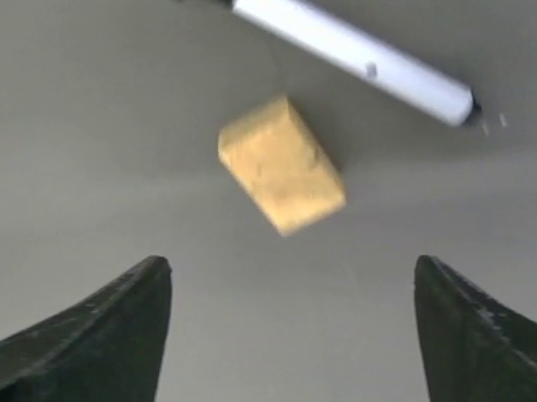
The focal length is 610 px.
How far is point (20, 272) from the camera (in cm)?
19.2
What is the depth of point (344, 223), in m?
0.189
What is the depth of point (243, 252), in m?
0.193
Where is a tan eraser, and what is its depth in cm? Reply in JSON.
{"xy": [270, 152], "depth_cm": 16.1}
